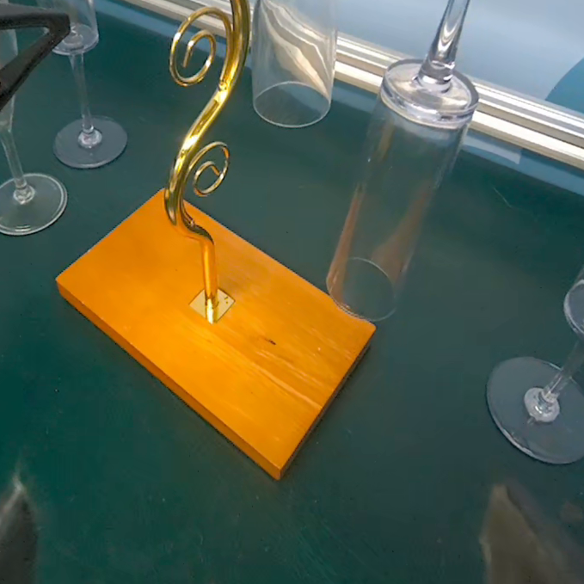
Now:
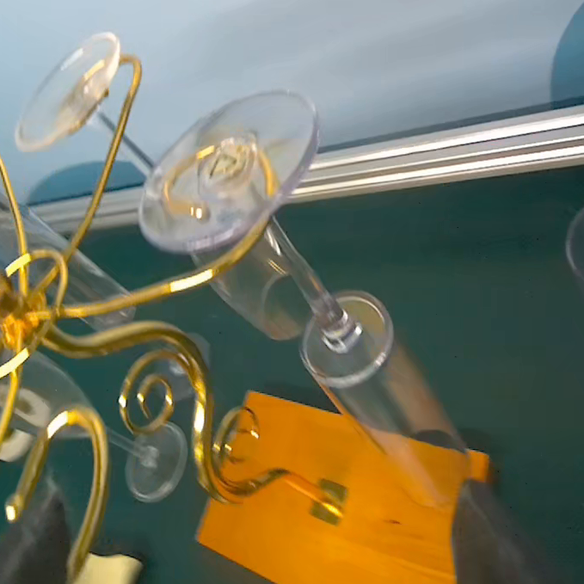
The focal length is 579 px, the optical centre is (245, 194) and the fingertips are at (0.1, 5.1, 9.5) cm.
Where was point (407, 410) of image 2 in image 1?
[404, 220]
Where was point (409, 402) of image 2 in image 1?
[407, 218]
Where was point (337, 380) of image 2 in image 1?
[415, 120]
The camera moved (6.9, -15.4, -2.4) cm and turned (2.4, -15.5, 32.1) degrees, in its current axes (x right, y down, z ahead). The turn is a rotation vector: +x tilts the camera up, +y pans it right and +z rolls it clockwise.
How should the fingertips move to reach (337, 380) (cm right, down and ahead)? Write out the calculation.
Match in image 1: (415, 120)
Lens distortion: small
With the camera's turn undone = (415, 120) rotated by (-2.4, 15.5, -32.1) degrees = (524, 4)
Parallax in y = 4 − 380 = -376 px
Pixels from centre = 4 − 194 = -190 px
Depth = (focal length × move down − pixels from centre × move ahead) / parallax = (579 × (-15.4) − (-190) × (-2.4)) / (-376) = (-8916.6 − 456) / (-376) = -9372.6 / (-376) = 24.9 cm
Right of the camera ≈ 4.0 cm
Down from the camera ≈ 7.5 cm
From the fingertips = (right, down, depth) − fingertips = (4.0, 7.5, 24.9) − (0.1, 5.1, 9.5) = (3.9, 2.4, 15.4) cm
If I closed now, would that point be between the fingertips? no
